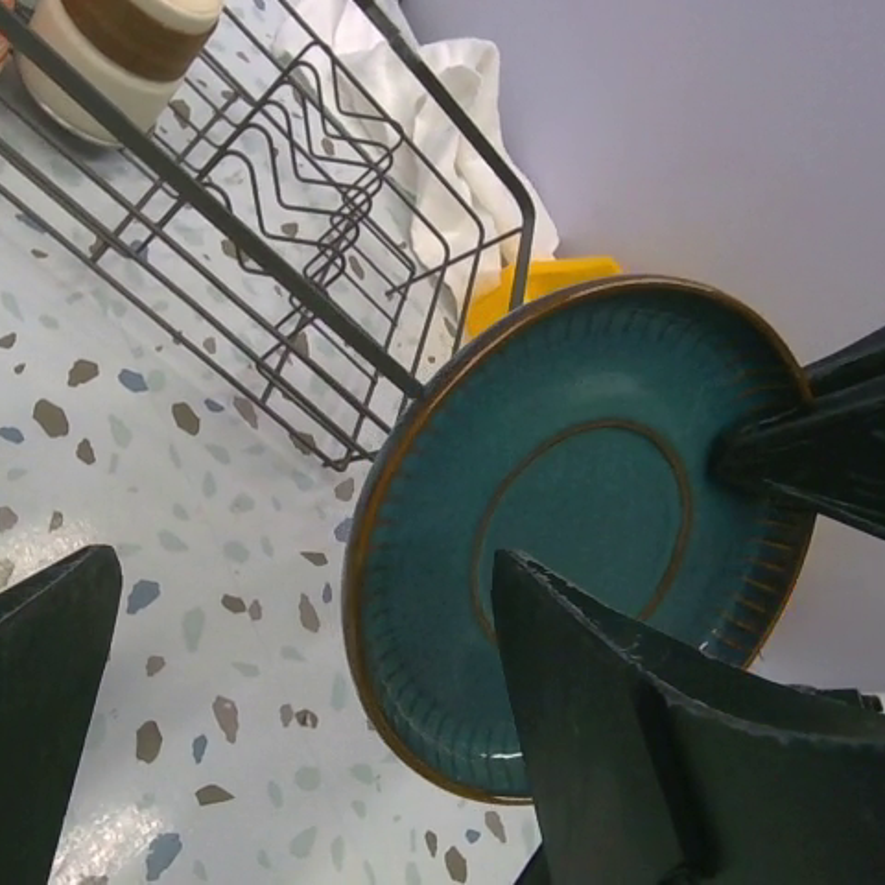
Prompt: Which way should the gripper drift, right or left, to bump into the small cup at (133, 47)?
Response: Left.

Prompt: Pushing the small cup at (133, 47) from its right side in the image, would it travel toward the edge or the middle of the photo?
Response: The edge.

